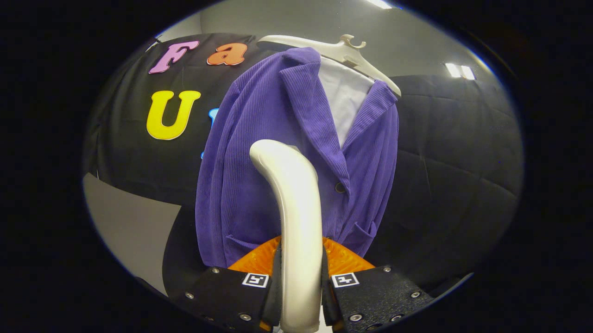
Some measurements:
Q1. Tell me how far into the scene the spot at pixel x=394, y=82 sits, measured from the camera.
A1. 71.9 centimeters

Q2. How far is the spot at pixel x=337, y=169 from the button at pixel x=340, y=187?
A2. 4.6 centimeters

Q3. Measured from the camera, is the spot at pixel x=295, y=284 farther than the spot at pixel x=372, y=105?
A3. no

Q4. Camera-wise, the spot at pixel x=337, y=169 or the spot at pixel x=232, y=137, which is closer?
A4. the spot at pixel x=232, y=137

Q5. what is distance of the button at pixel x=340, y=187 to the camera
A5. 25.5 centimeters

